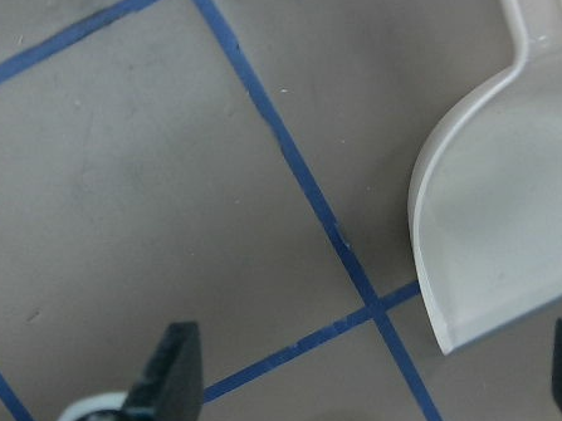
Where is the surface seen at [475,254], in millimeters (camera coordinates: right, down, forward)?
(137, 31, 405)

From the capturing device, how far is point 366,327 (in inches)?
16.58

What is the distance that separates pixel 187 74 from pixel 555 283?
29.4cm

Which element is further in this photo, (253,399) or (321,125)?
(253,399)

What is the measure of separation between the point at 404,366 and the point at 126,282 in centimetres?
20.5

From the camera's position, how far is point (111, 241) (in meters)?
0.41

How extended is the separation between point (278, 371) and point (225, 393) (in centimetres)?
4.1

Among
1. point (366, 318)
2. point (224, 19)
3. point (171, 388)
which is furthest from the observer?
point (366, 318)

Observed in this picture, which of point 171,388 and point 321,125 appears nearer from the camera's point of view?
point 171,388

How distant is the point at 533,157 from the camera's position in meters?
0.40

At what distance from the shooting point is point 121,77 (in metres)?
0.39

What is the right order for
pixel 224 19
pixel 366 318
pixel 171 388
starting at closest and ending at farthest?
pixel 171 388, pixel 224 19, pixel 366 318

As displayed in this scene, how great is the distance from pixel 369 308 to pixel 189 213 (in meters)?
0.14

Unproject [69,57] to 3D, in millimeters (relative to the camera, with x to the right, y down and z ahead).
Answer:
(-135, -98, 385)

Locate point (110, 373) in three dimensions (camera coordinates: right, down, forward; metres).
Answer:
(-0.118, 0.113, 0.426)

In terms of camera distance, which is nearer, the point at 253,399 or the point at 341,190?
the point at 341,190

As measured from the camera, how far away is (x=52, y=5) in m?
0.38

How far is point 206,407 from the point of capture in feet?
1.42

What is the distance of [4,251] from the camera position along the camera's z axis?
40.9 cm

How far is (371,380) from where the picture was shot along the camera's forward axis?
1.406 ft

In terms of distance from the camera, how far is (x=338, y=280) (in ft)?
1.36

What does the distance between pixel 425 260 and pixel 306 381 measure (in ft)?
0.40

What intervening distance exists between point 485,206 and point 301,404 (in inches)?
7.62
